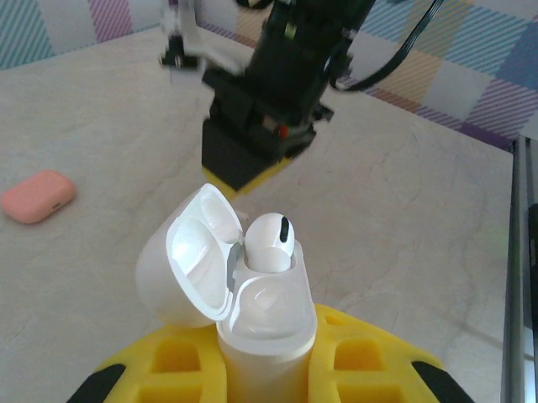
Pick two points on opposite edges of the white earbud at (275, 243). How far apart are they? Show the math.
Actual span ~ 1.5 cm
Opposite edges: (245, 243), (294, 243)
Apparent span = 294 - 245 = 49 px
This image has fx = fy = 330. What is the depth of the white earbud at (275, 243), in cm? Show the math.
Depth = focal length * actual span / apparent span = 330 * 1.5 / 49 = 10.1 cm
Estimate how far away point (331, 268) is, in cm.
32.1
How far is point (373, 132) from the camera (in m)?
0.515
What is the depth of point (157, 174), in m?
0.376
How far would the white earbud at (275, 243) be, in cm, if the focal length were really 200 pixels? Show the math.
Depth = focal length * actual span / apparent span = 200 * 1.5 / 49 = 6.1 cm
